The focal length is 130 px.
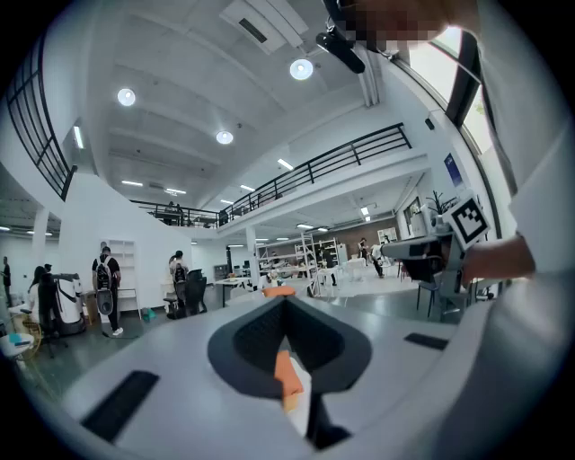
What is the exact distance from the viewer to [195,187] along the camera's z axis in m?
7.05

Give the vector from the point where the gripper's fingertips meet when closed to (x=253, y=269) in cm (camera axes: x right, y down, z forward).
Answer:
(-113.7, 135.9, 444.6)

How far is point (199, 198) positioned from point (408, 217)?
11.72m

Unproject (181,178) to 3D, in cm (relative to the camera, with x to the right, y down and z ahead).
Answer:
(-560.4, -274.7, 590.7)

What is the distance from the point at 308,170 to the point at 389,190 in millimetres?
2669

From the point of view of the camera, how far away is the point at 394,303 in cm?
195.1

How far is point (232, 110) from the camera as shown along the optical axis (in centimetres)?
351.8

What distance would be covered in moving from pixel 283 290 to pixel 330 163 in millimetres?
3448

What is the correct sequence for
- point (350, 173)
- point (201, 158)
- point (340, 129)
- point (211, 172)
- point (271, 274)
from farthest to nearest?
point (211, 172) > point (201, 158) > point (340, 129) > point (350, 173) > point (271, 274)

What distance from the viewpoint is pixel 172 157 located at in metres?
4.55

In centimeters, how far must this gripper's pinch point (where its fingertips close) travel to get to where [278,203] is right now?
385.8

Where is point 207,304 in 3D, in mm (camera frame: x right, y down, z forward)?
(-2435, 2328, 3570)

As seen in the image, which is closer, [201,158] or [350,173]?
[350,173]

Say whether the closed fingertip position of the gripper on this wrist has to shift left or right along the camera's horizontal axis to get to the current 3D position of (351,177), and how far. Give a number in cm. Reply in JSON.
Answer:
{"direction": "right", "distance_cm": 146.1}

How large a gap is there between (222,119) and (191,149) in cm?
199.8

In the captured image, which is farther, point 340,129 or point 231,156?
point 231,156

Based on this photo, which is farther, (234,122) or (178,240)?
(234,122)

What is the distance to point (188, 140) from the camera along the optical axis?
4100 mm

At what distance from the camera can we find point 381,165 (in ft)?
7.75

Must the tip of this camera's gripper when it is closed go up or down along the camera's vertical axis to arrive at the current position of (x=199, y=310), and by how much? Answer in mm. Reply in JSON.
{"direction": "down", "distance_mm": 1196}

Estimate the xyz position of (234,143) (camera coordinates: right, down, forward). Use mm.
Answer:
(-2198, -3658, 4947)

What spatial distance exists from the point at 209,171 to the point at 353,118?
6.75m

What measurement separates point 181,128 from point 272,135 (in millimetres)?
3465

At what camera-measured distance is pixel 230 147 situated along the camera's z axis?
5.14 metres

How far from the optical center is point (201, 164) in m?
5.59

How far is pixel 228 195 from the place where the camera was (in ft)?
27.45

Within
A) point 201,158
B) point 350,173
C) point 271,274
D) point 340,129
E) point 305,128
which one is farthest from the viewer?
point 201,158
